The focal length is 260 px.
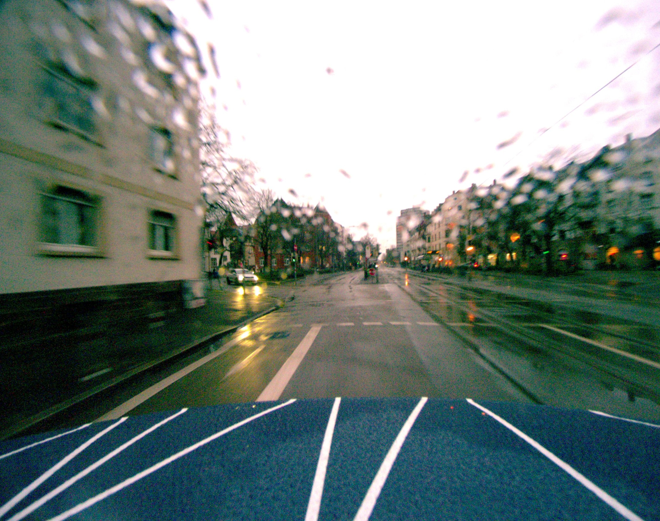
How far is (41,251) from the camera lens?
593 centimetres

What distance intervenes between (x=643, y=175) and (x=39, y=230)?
63316 mm

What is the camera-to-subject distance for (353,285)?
1976 cm

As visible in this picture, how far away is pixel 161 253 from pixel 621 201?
59.5 m

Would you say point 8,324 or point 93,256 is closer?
point 8,324

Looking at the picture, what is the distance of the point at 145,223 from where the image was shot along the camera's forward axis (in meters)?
8.45

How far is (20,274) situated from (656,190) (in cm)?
6348

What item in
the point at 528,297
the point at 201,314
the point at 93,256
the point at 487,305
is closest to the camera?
the point at 93,256

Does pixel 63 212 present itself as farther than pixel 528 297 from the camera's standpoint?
No

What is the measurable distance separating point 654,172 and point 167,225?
61251 mm

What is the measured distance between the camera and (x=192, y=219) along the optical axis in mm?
10608

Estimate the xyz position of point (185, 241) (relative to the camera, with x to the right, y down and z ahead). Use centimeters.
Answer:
(-556, -71, 1013)

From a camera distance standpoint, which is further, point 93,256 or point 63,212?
point 93,256

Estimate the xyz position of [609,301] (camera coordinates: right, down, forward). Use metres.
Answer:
(10.12, 1.48, 8.81)

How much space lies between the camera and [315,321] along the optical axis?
8063 mm

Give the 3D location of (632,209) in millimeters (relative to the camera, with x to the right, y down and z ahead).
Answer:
(46117, -7674, 37472)

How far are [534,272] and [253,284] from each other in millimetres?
29247

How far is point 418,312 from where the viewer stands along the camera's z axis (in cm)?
826

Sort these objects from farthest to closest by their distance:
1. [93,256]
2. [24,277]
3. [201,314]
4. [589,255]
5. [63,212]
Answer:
[589,255], [201,314], [93,256], [63,212], [24,277]

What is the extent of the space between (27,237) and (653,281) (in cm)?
2817

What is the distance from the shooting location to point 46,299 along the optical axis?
5.88m

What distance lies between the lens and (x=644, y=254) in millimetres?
36715

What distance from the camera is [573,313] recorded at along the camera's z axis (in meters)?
7.26
